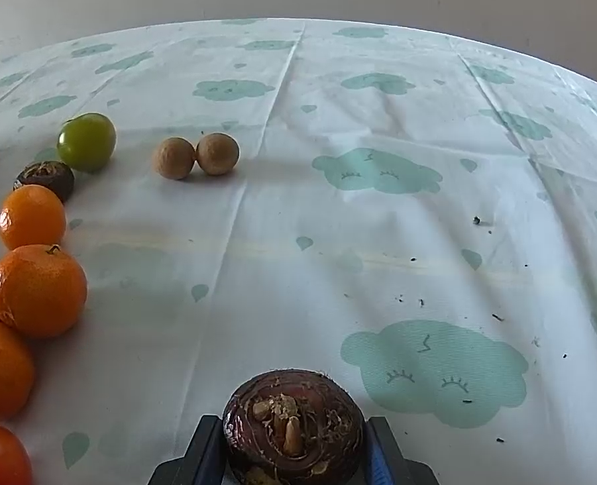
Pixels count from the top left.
more distant of the spot at pixel (381,85) / the spot at pixel (596,396) = the spot at pixel (381,85)
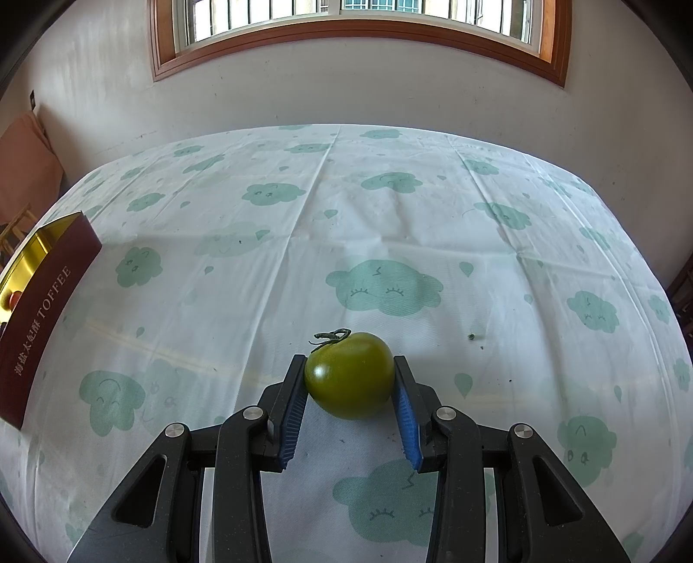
more distant of the green tomato at pixel (350,377) / the spot at pixel (546,184) = the spot at pixel (546,184)
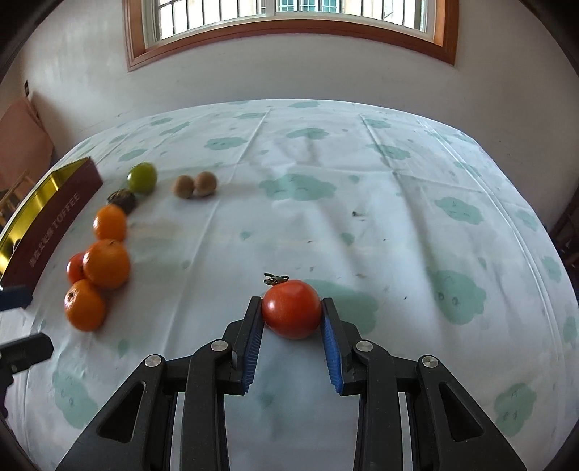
more distant of the cloud-print tablecloth at pixel (398,217) / the spot at pixel (404,72) = the spot at pixel (404,72)
